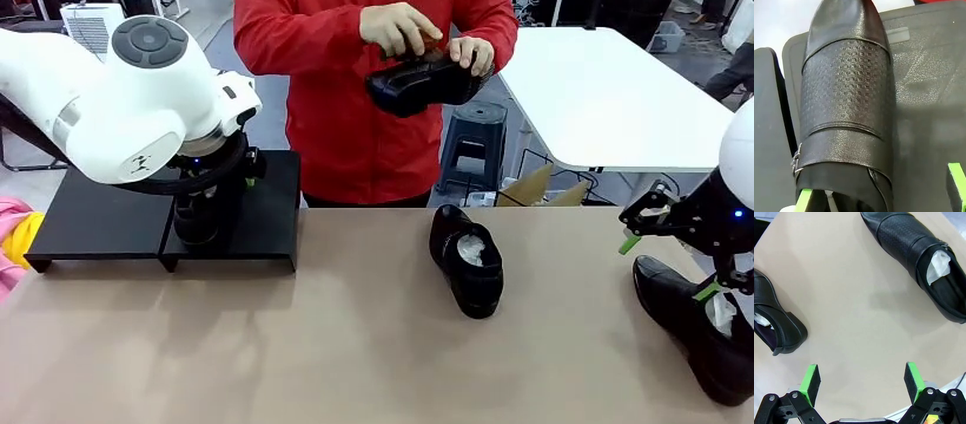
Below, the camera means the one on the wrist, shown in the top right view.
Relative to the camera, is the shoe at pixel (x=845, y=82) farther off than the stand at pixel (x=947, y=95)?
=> no
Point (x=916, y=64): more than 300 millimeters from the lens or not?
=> no
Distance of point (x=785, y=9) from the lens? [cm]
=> 160.8
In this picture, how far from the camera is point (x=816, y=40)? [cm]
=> 17.8
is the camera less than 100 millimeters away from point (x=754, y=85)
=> no
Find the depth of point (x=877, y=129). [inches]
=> 5.6
